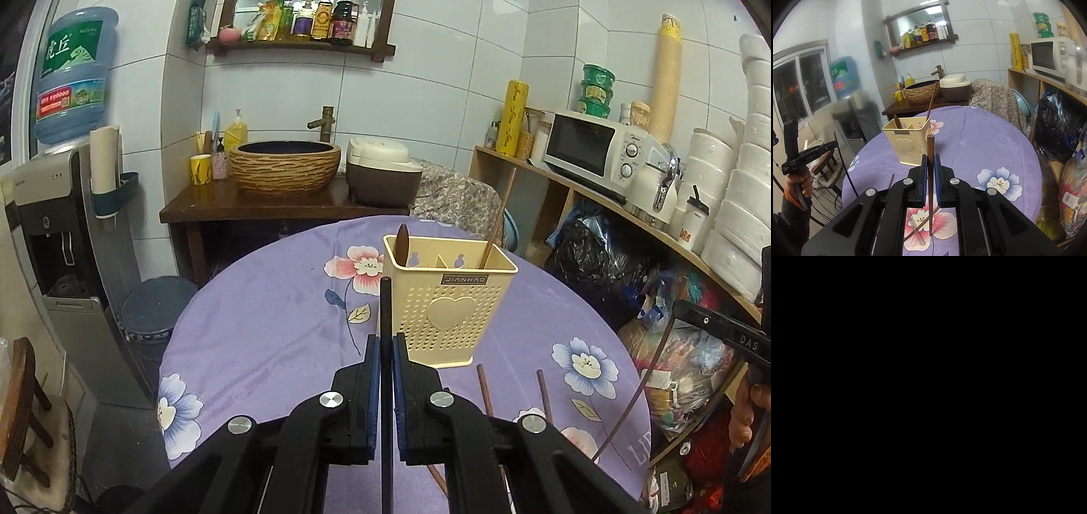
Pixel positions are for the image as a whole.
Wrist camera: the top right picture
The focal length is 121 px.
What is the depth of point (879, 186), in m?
0.342
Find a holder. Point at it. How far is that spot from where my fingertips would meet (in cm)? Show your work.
Where the fingertips would meet: pixel (931, 160), depth ~ 12.9 cm
Holder: pixel (908, 146), depth ~ 35.4 cm
Ahead = object depth - fingertip depth = 35.4 - 12.9 = 22.5 cm
Right of the fingertips ~ -6.5 cm
Down from the fingertips ~ 2.0 cm
Total distance = sqrt(ahead**2 + right**2 + down**2) = sqrt(22.5**2 + (-6.5)**2 + 2.0**2) = 23.5 cm
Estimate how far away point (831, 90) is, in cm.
95.4
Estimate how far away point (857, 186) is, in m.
0.348
